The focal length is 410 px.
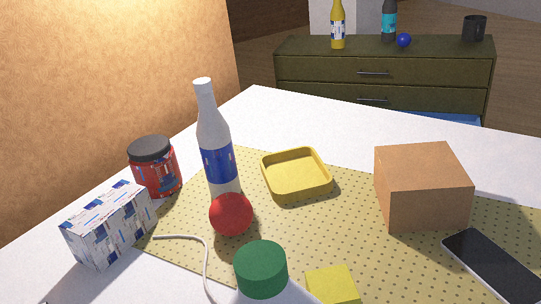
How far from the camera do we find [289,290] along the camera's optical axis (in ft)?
0.773

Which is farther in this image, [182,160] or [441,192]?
[182,160]

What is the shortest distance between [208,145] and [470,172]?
48.6cm

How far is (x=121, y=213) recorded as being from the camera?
659mm

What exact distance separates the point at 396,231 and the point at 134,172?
18.85 inches

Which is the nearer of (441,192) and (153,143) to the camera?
(441,192)

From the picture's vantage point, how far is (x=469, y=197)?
1.987 feet

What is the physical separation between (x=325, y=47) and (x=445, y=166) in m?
1.179

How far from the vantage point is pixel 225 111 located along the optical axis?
42.91 inches

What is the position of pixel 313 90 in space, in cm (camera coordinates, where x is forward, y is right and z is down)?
(176.6, 18.7, -26.8)

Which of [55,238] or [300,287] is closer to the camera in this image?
[300,287]

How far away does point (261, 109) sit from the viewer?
1075 mm

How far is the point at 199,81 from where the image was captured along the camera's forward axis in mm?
665

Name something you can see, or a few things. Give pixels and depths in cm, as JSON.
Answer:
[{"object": "jar", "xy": [154, 165], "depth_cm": 75.0}, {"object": "box", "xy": [109, 225], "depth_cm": 64.3}, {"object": "tray", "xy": [295, 174], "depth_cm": 80.7}]

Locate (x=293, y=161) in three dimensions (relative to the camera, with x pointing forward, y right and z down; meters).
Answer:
(0.847, 0.047, 0.019)

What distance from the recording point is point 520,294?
0.526 meters

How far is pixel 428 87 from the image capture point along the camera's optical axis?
5.216 feet

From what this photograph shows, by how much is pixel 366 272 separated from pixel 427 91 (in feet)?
3.898
